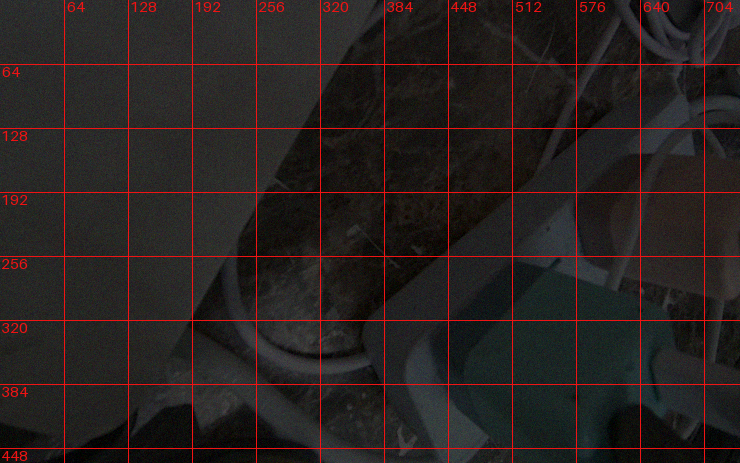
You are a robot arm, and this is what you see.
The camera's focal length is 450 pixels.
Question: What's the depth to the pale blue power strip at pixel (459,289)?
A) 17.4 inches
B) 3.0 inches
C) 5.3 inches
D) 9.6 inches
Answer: C) 5.3 inches

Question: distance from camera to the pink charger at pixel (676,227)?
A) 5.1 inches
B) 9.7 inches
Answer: A) 5.1 inches

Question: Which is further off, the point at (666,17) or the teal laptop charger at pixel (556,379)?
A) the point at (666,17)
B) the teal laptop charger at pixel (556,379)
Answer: A) the point at (666,17)

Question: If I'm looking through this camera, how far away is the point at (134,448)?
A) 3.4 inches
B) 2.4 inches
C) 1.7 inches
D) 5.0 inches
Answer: A) 3.4 inches

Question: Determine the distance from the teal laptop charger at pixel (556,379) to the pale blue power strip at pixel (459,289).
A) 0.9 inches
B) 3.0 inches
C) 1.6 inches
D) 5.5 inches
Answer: C) 1.6 inches

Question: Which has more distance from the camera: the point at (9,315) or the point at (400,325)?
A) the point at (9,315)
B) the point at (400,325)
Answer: B) the point at (400,325)

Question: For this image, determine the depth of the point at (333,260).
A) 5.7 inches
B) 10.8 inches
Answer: A) 5.7 inches

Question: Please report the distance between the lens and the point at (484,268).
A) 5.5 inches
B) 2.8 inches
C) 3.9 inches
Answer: A) 5.5 inches

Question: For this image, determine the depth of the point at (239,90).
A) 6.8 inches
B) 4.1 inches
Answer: B) 4.1 inches

